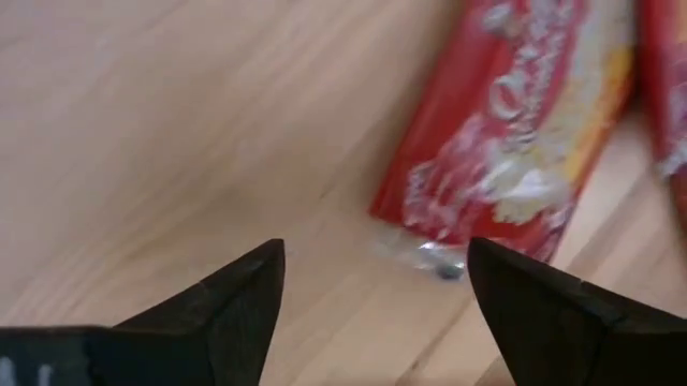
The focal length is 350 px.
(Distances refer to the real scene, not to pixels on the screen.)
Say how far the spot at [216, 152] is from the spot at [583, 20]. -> I get 14.4 centimetres.
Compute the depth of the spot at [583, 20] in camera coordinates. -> Maybe 13.2 centimetres.
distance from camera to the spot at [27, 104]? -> Roughly 8.7 centimetres.
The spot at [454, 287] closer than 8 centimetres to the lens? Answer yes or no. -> no
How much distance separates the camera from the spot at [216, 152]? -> Estimated at 10.7 centimetres.
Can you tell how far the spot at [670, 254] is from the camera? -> That's 22.9 centimetres.
